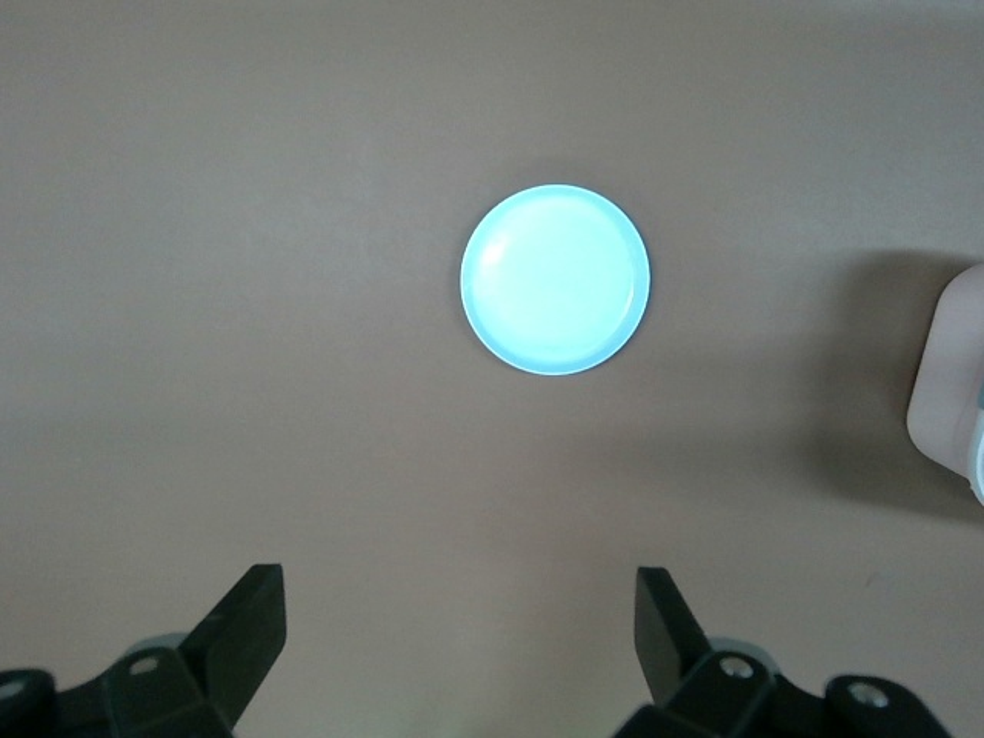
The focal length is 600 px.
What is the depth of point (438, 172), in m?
0.599
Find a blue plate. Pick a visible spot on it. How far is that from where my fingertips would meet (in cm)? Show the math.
Where the fingertips would meet: pixel (459, 601), depth ≈ 16.4 cm
Blue plate: pixel (555, 265), depth ≈ 59.7 cm
Ahead = object depth - fingertip depth = 59.7 - 16.4 = 43.3 cm
Right of the fingertips ≈ 6.9 cm
Down from the fingertips ≈ -17.3 cm
Distance = √(ahead² + right² + down²) = √(43.3² + 6.9² + (-17.3)²) = 47.1 cm
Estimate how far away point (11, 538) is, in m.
0.695
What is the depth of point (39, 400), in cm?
66.7
